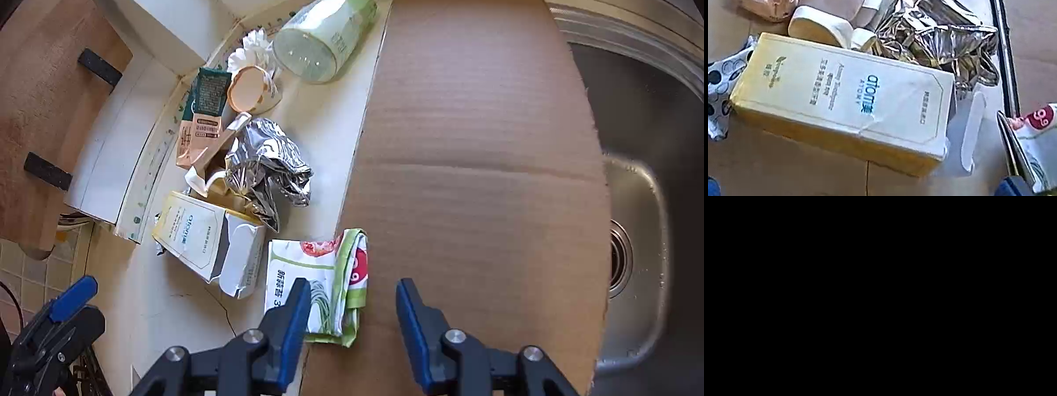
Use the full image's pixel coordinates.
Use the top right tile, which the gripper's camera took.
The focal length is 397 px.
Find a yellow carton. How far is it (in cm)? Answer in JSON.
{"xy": [847, 106], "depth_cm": 20.3}
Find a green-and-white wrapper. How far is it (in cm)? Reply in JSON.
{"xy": [1043, 148], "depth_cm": 23.4}
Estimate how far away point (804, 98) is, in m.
0.201
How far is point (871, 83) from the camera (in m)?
0.211
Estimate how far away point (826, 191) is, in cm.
21.9
